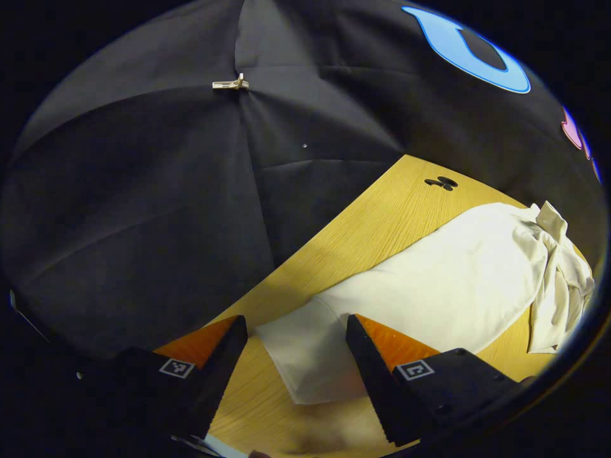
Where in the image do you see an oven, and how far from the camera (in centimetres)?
I can't tell, because I don't see any oven.
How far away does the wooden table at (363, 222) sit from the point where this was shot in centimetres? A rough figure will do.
Looking through the camera, the wooden table at (363, 222) is about 27 cm away.
